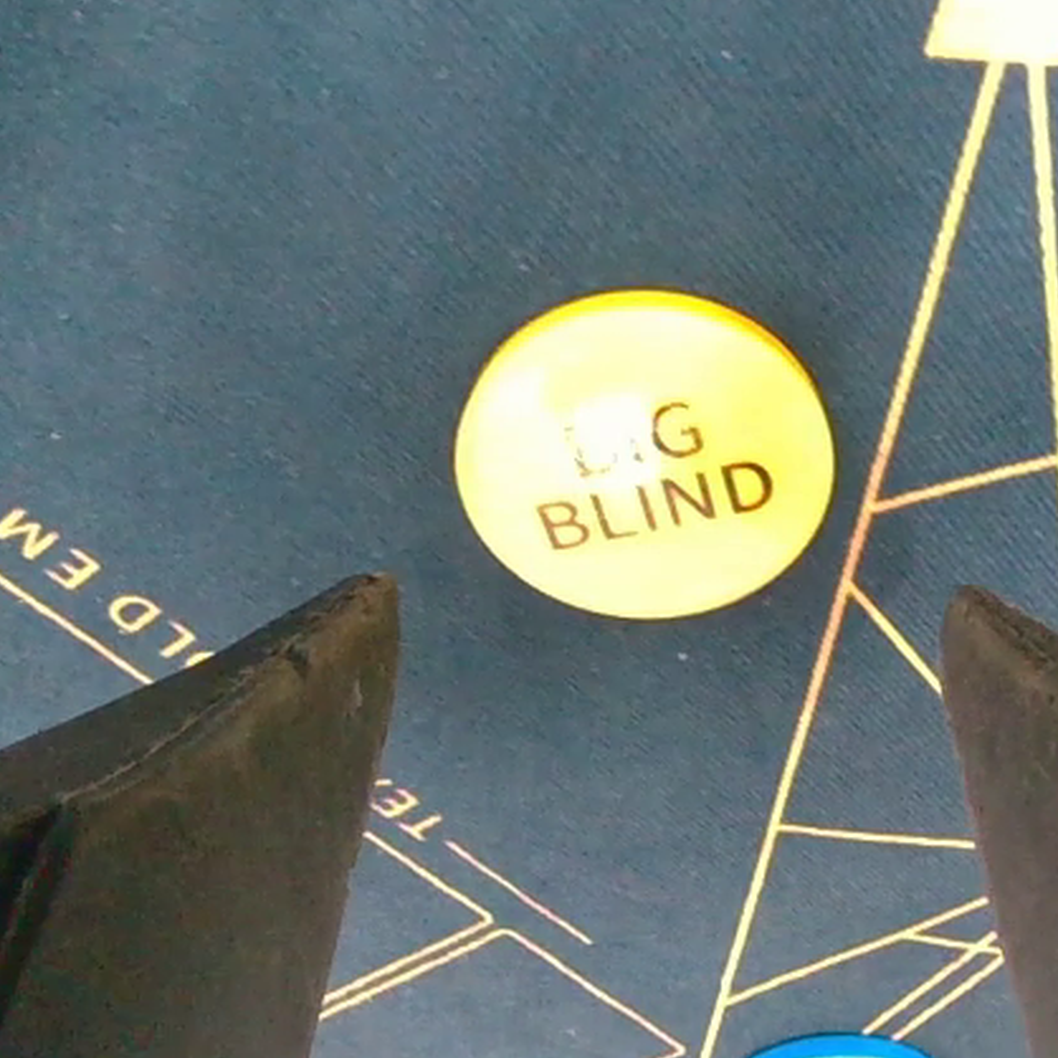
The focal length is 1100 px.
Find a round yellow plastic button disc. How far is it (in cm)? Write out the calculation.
Position in the image: (644, 454)
Edge pixels: (451, 455), (833, 455)
Apparent span = 833 - 451 = 382 px
Physical span ≈ 5.1 cm
Distance from the camera = focal length × physical span / apparent span = 1100 × 5.1 / 382 = 14.7 cm
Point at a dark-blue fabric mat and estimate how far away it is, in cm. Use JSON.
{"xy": [84, 135], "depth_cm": 12.6}
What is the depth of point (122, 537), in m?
0.160
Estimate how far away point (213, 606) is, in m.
0.167
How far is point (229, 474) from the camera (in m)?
0.154
